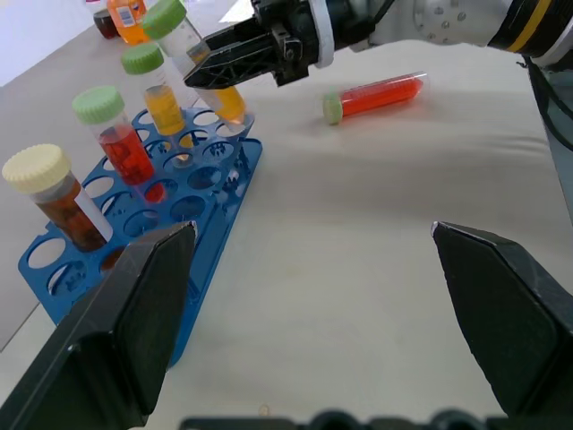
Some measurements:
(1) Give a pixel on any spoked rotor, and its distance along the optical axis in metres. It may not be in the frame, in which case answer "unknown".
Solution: unknown
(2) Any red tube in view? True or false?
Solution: true
